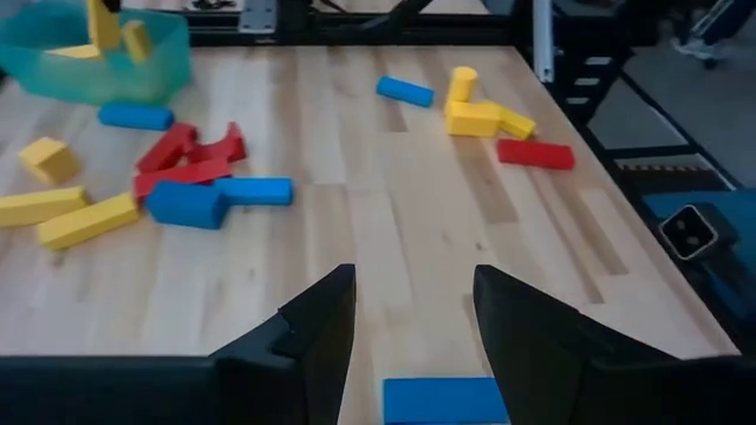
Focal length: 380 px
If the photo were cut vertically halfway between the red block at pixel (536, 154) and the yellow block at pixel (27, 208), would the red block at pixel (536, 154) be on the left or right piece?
Right
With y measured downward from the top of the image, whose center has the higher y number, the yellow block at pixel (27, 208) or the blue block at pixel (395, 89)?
The yellow block
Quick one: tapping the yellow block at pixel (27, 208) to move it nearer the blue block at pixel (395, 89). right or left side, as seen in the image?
Left
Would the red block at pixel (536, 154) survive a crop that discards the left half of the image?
Yes
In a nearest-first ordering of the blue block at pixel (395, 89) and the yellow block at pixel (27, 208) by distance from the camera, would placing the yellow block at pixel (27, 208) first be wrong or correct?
Correct
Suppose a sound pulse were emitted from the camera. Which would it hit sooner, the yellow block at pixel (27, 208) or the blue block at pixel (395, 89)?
The yellow block
